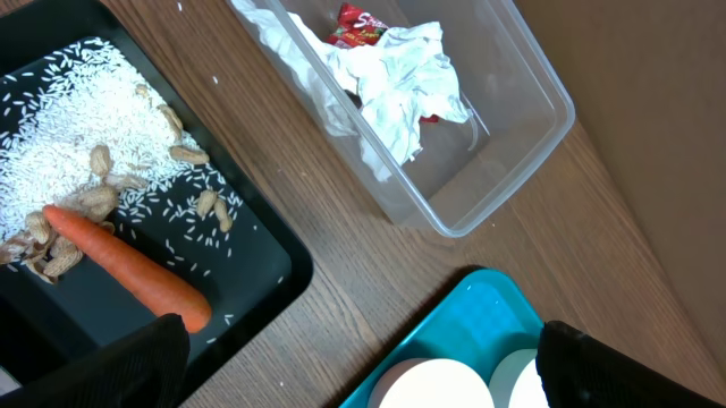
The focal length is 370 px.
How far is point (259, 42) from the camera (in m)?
0.331
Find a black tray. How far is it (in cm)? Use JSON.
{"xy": [64, 319], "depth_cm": 26.3}
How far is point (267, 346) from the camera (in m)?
0.314
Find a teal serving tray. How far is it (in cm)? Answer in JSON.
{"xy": [482, 324], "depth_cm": 39.3}
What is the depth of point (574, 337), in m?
0.082
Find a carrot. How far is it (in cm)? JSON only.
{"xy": [167, 295], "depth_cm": 26.4}
